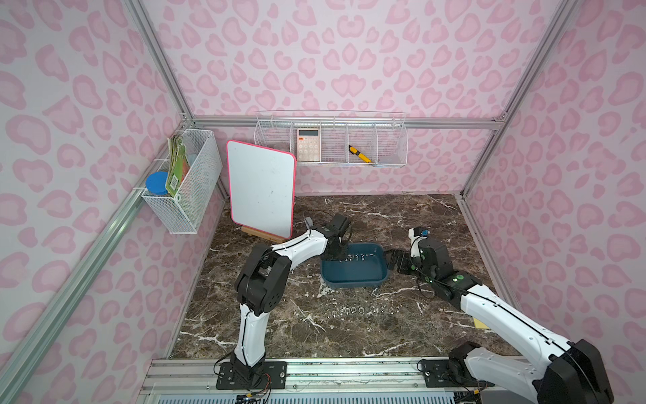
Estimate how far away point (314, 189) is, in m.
1.26
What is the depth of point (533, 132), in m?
0.86
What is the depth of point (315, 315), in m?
0.86
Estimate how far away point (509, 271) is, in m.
0.99
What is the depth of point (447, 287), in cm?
58.7
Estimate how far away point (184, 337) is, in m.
0.82
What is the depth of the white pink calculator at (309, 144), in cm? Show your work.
Actual span: about 12.8 cm
Edge pixels: (309, 127), (309, 161)
Span in the image = 161 - 127 = 34 px
Focal length: about 250 px
Depth = focal length * actual span / span in the image = 250 * 12.8 / 34 = 94.1 cm
